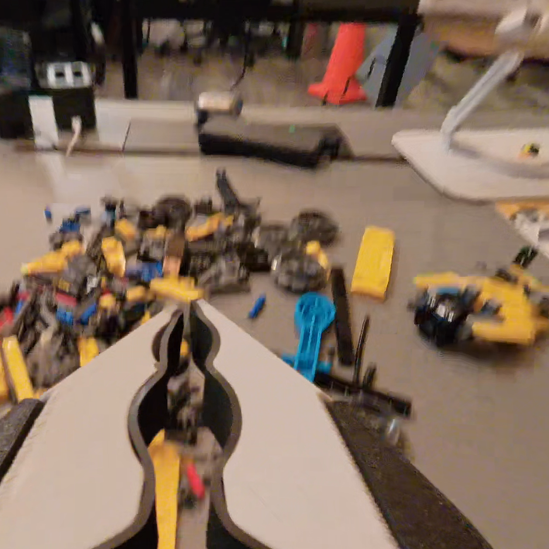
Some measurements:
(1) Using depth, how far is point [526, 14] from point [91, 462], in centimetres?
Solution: approx. 45.9 cm
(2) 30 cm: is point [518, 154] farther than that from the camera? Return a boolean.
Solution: true
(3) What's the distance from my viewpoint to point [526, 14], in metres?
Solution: approx. 0.427 m
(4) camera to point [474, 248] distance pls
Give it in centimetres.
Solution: approx. 43.4 cm
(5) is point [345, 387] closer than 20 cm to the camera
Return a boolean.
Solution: false
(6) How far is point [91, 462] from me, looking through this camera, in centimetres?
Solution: approx. 7.2 cm
